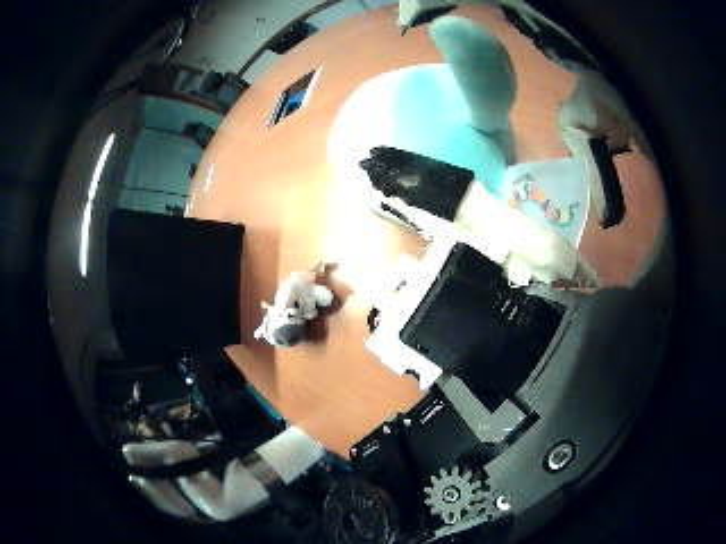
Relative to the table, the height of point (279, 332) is 46 mm.
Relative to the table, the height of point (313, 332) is 0 mm.
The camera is 147 mm above the table.
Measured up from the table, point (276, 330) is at 48 mm.
